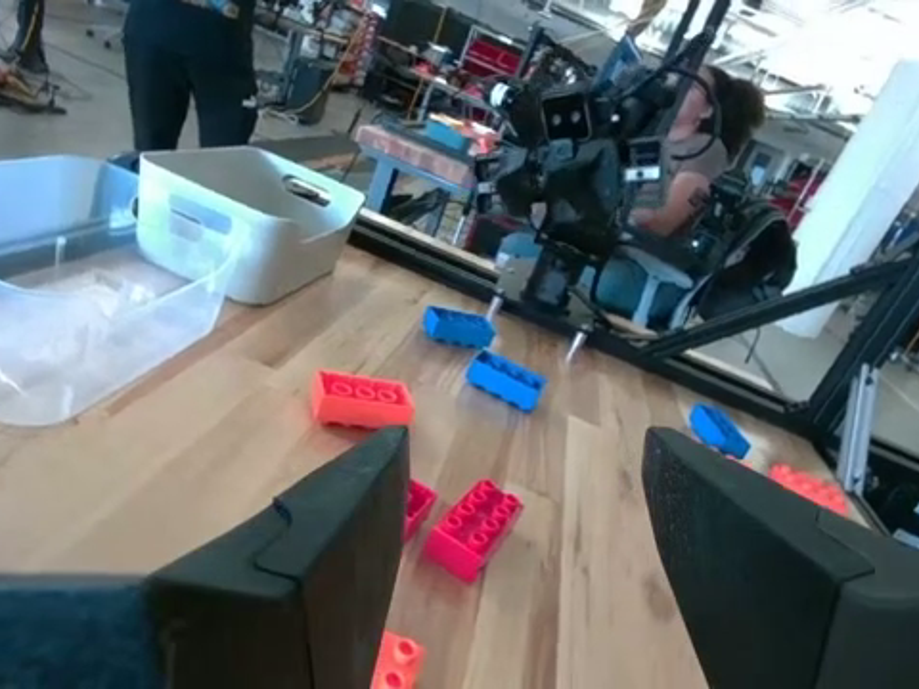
### If the blue block at x=500, y=376 were picked up and set down right beside the red block at x=470, y=533, would it have moved mostly away from the camera or toward the camera?
toward the camera

### With y measured upward from the image's bottom edge, which of the red block at x=470, y=533 or the blue block at x=500, y=376 comes first when sorting by y descending?
the blue block

### For a time-of-flight sensor at the lens, would the blue block at x=500, y=376 or the orange block at x=403, y=653 return its echo earlier? Answer the blue block at x=500, y=376 or the orange block at x=403, y=653.
the orange block

